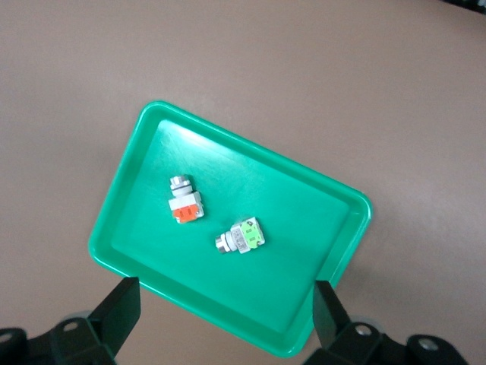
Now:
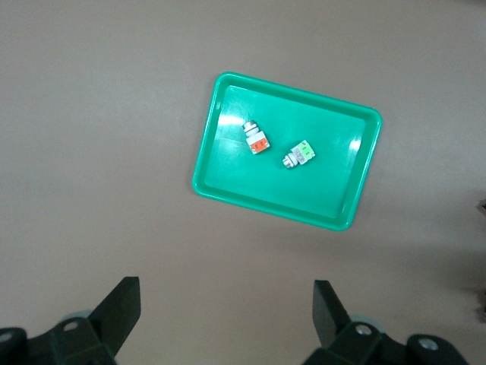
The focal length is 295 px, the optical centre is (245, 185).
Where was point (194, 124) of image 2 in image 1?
[107, 162]
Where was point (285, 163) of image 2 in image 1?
[218, 245]
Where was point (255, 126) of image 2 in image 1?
[187, 184]
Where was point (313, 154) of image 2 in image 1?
[261, 242]
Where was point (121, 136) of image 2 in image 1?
[10, 159]
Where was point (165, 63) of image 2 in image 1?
[83, 72]
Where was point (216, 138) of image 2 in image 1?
[135, 189]
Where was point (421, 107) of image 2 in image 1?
[436, 202]
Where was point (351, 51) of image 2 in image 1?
[346, 101]
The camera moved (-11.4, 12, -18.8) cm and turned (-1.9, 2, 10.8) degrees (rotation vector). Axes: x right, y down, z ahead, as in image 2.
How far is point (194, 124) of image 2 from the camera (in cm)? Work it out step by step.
Match in image 1: (107, 162)
Lens distortion: small
With the camera's turn undone = (107, 162) rotated by (1.9, -2, -10.8) degrees = (91, 179)
Shift in x = 91 - 194 = -103 px
Pixels from centre = 91 - 245 = -154 px
Depth = (focal length * move right - pixels from centre * move ahead) / shift = (295 * (-11.4) - (-154) * (-18.8)) / (-103) = (-3363 - 2895.2) / (-103) = -6258.2 / (-103) = 60.8 cm
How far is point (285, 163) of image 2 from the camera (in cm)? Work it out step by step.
Match in image 1: (218, 245)
Lens distortion: small
With the camera's turn undone = (218, 245) rotated by (1.9, -2, -10.8) degrees = (219, 240)
Shift in y = 240 - 163 = 77 px
Pixels from centre = 240 - 185 = 55 px
Depth = (focal length * move down - pixels from centre * move ahead) / shift = (295 * 12 - 55 * (-18.8)) / 77 = (3540 - (-1034)) / 77 = 4574 / 77 = 59.4 cm
